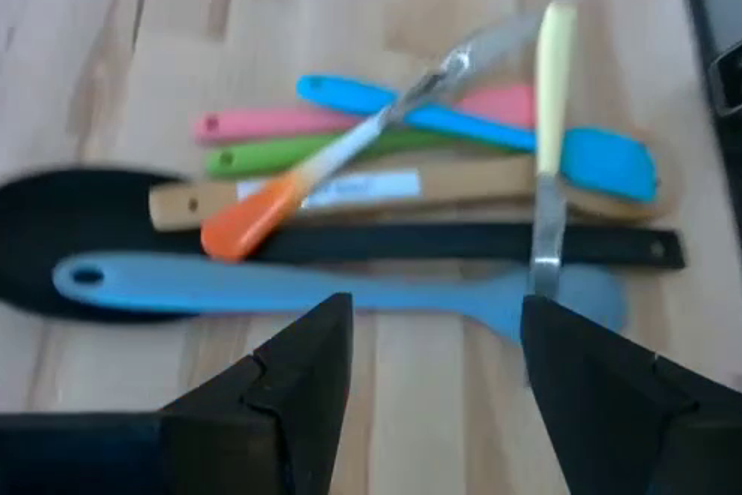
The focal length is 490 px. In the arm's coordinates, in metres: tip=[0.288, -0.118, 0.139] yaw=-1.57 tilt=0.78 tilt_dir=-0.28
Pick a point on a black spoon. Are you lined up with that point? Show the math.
Black spoon: pixel (26, 240)
Spot straight below the gripper: (339, 376)
Error right in the image ≈ -0.135 m
Error up in the image ≈ 0.046 m
Image right, in the arm's axes = (cos(yaw), sin(yaw)) = (cos(-1.57), sin(-1.57)) = (0.001, -1.000)
Image up, in the arm's axes = (-sin(yaw), cos(yaw)) = (1.000, 0.001)
Move = error right · image right + error up · image up = -0.135 · (0.001, -1.000) + 0.046 · (1.000, 0.001) = (0.046, 0.135) m
Goal = tip + move = (0.288, -0.118) + (0.046, 0.135) = (0.334, 0.017) m
Distance to move = √(0.046² + 0.135²) = 0.143 m
Lined up (within 0.02 m)? 0.143 ≥ 0.02, so no
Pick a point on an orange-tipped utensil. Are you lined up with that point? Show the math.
Orange-tipped utensil: pixel (243, 225)
Spot straight below the gripper: (339, 376)
Error right in the image ≈ -0.052 m
Error up in the image ≈ 0.063 m
Image right, in the arm's axes = (cos(yaw), sin(yaw)) = (cos(-1.57), sin(-1.57)) = (0.001, -1.000)
Image up, in the arm's axes = (-sin(yaw), cos(yaw)) = (1.000, 0.001)
Move = error right · image right + error up · image up = -0.052 · (0.001, -1.000) + 0.063 · (1.000, 0.001) = (0.063, 0.052) m
Goal = tip + move = (0.288, -0.118) + (0.063, 0.052) = (0.351, -0.066) m
Distance to move = √(0.063² + 0.052²) = 0.082 m
Lined up (within 0.02 m)? 0.082 ≥ 0.02, so no
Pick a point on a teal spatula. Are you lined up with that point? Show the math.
Teal spatula: pixel (601, 158)
Spot straight below the gripper: (339, 376)
Error right in the image ≈ 0.143 m
Error up in the image ≈ 0.123 m
Image right, in the arm's axes = (cos(yaw), sin(yaw)) = (cos(-1.57), sin(-1.57)) = (0.001, -1.000)
Image up, in the arm's axes = (-sin(yaw), cos(yaw)) = (1.000, 0.001)
Move = error right · image right + error up · image up = 0.143 · (0.001, -1.000) + 0.123 · (1.000, 0.001) = (0.123, -0.143) m
Goal = tip + move = (0.288, -0.118) + (0.123, -0.143) = (0.411, -0.261) m
Distance to move = √(0.123² + (-0.143)²) = 0.189 m
Lined up (within 0.02 m)? 0.189 ≥ 0.02, so no
